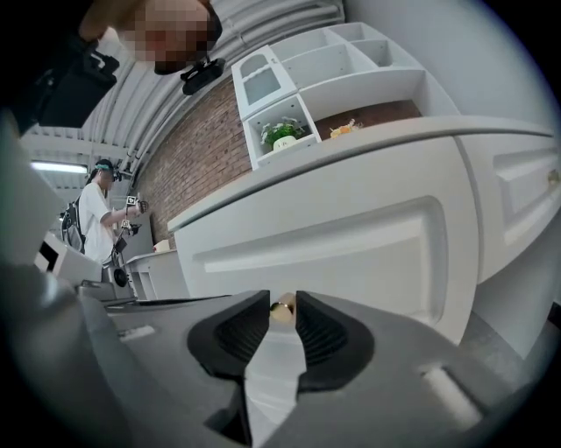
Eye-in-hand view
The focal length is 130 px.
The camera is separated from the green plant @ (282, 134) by 20.8 in.
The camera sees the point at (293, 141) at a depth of 20.4 in.
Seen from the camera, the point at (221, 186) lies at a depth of 39.8 in.
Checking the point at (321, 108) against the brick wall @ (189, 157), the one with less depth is the point at (321, 108).
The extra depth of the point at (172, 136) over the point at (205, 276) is 47.1 in.
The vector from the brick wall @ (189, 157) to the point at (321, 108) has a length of 53.2 in.
